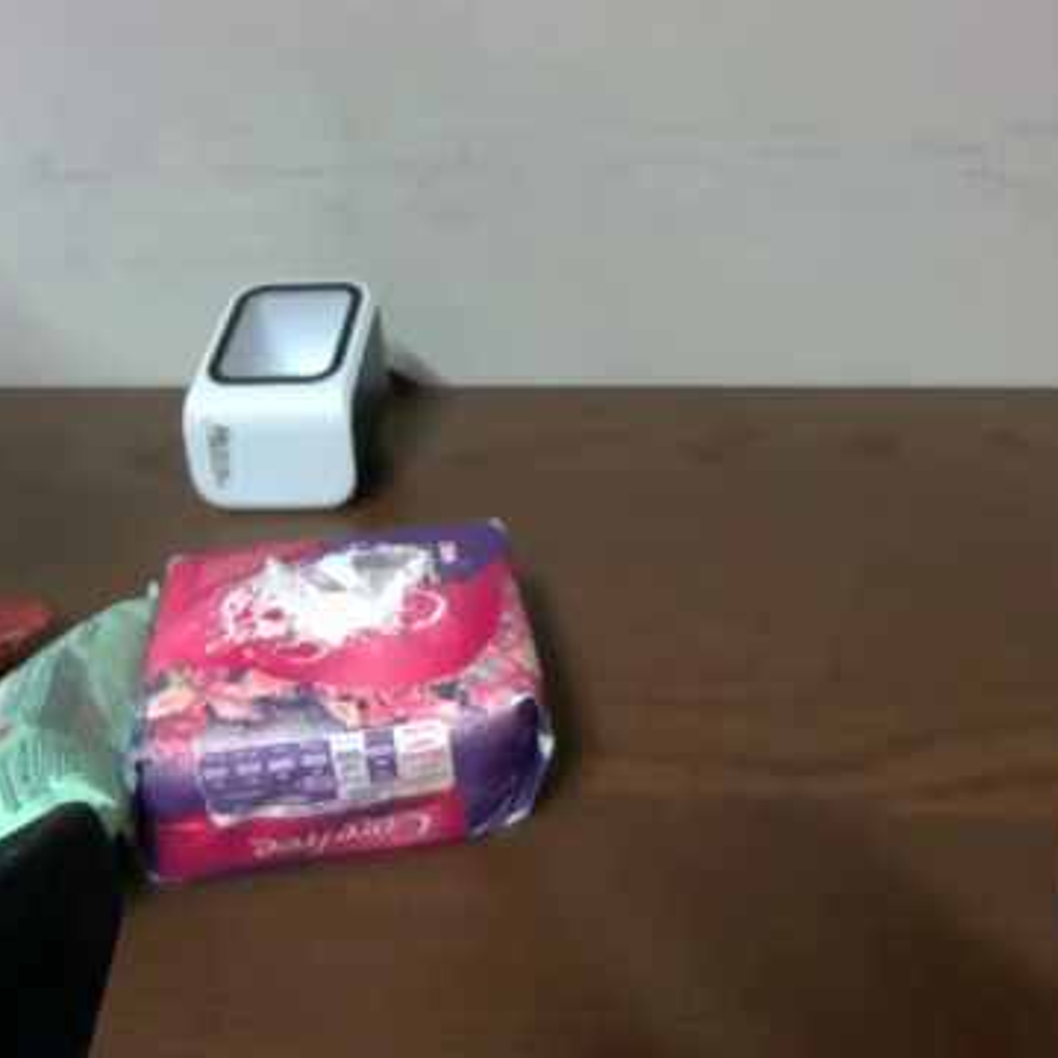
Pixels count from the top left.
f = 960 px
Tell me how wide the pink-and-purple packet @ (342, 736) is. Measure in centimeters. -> 12.0cm
